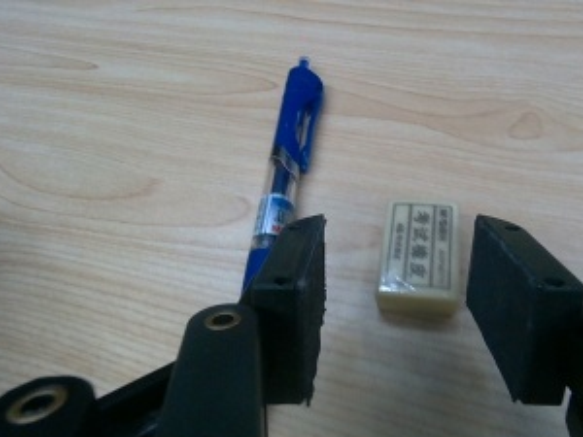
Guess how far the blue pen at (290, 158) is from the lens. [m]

The camera is 0.148 meters from the blue pen at (290, 158).

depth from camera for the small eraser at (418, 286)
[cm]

Its depth is about 11.4 centimeters.

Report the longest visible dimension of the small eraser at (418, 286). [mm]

Approximately 33 millimeters.

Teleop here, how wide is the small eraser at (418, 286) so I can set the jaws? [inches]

I'd say 0.9 inches.

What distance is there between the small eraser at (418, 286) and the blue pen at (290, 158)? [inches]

Looks like 2.6 inches.

